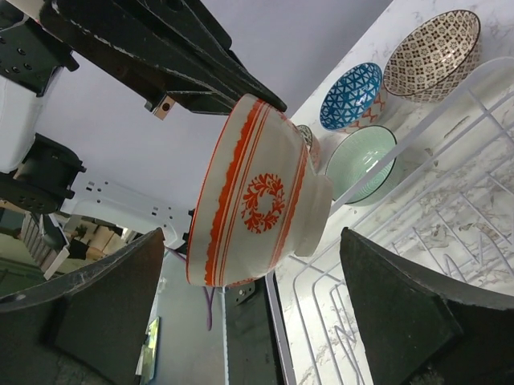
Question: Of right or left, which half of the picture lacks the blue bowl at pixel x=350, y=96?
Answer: left

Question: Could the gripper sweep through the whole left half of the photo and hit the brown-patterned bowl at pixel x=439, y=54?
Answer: no

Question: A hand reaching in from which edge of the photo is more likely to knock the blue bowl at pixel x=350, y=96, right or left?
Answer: right

